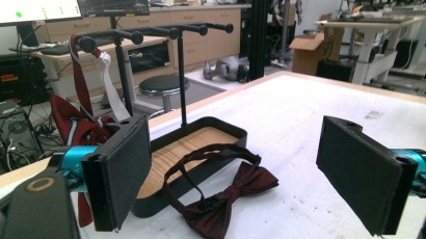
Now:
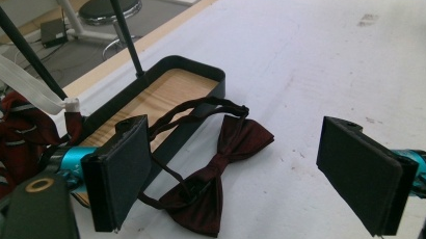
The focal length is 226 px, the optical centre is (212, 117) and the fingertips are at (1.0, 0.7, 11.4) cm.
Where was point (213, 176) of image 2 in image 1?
[226, 198]
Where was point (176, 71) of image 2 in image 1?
[210, 128]
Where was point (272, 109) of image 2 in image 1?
[282, 166]
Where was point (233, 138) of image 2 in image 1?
[245, 176]
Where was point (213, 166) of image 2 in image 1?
[227, 192]
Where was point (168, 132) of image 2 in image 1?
[199, 161]
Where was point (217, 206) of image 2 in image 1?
[225, 220]
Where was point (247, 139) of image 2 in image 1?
[257, 180]
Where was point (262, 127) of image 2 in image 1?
[270, 173]
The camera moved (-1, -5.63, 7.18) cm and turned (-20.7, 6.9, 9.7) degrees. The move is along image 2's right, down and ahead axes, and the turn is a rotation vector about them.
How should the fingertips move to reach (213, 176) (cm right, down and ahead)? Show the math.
In image 1: (226, 198)
Lens distortion: small
With the camera's turn undone = (226, 198) rotated by (20.7, -6.9, -9.7) degrees = (205, 112)
Parallax in y = 112 - 176 = -64 px
Pixels from centre = 112 - 117 = -5 px
Depth = (focal length * move down - pixels from centre * move ahead) / parallax = (226 * (-5.63) - (-5) * 7.18) / (-64) = (-1272.38 - (-35.9)) / (-64) = -1236.48 / (-64) = 19.3 cm
Right of the camera = (x - centre x) * depth / focal length = (213 - 212) * 19.3 / 226 = 0.1 cm
Down from the camera = (y - centre y) * depth / focal length = (176 - 117) * 19.3 / 226 = 5.0 cm
Offset = (right, down, depth) - fingertips = (0.1, 5.0, 19.3) - (1.0, 0.7, 11.4) = (-0.9, 4.3, 7.9) cm
Would closing now pinch that exact spot? no
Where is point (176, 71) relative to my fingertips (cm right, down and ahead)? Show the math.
In image 1: (210, 128)
Lens distortion: small
With the camera's turn undone = (210, 128) rotated by (20.7, -6.9, -9.7) degrees = (176, 47)
Parallax in y = 47 - 71 = -24 px
Pixels from centre = 47 - 117 = -70 px
Depth = (focal length * move down - pixels from centre * move ahead) / parallax = (226 * (-5.63) - (-70) * 7.18) / (-24) = (-1272.38 - (-502.6)) / (-24) = -769.78 / (-24) = 32.1 cm
Right of the camera = (x - centre x) * depth / focal length = (176 - 212) * 32.1 / 226 = -5.1 cm
Down from the camera = (y - centre y) * depth / focal length = (71 - 117) * 32.1 / 226 = -6.5 cm
Offset = (right, down, depth) - fingertips = (-5.1, -6.5, 32.1) - (1.0, 0.7, 11.4) = (-6.1, -7.2, 20.7) cm
Would closing now pinch that exact spot? no
